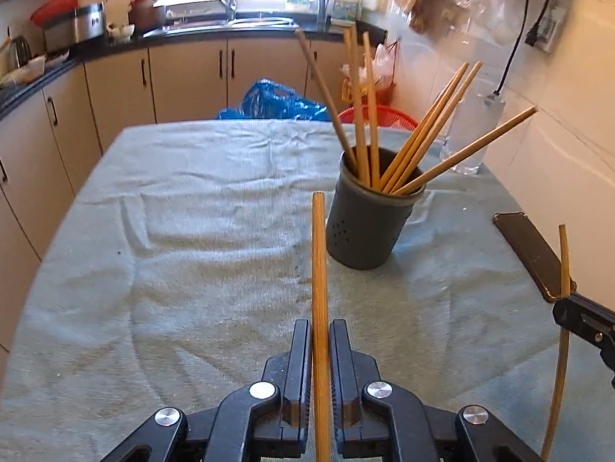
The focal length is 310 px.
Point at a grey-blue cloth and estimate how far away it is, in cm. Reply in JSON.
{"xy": [173, 275], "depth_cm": 27.4}
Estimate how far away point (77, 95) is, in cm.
94.3
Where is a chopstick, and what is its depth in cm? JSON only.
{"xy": [433, 173], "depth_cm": 22.6}
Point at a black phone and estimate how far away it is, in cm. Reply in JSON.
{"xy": [517, 228], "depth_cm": 40.1}
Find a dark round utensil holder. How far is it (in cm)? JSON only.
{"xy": [366, 221], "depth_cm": 26.9}
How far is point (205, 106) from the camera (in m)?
1.27
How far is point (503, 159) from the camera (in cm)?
63.5
